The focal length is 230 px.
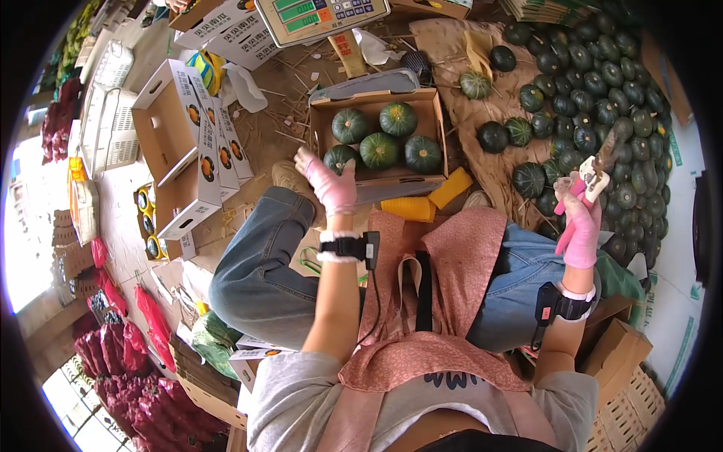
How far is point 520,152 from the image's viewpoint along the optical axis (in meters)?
0.546

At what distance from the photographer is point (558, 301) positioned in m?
0.231

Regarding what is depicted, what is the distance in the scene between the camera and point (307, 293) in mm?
410

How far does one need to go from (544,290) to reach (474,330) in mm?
175

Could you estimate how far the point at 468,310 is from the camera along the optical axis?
37.6cm

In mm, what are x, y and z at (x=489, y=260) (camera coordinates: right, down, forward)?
(285, 67, 435)

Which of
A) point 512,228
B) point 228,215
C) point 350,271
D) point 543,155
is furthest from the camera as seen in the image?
point 228,215

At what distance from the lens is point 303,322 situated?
387 mm

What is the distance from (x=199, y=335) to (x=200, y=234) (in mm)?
504

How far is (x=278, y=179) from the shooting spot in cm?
66.0

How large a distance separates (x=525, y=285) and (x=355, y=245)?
32.7cm

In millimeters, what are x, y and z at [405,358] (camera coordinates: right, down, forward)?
(54, 143, 223)

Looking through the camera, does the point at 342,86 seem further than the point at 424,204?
No

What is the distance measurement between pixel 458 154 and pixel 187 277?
126.5 centimetres

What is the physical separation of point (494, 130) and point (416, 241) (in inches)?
16.02

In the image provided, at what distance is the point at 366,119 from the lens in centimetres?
51.4

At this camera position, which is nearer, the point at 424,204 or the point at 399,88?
the point at 399,88

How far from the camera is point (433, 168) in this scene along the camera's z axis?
488 millimetres

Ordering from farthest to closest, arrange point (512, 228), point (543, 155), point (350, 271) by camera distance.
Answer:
1. point (543, 155)
2. point (512, 228)
3. point (350, 271)

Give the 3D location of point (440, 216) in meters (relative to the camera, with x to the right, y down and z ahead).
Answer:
(0.250, -0.036, 0.661)

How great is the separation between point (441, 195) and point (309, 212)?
1.235ft

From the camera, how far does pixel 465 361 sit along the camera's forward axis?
199 millimetres
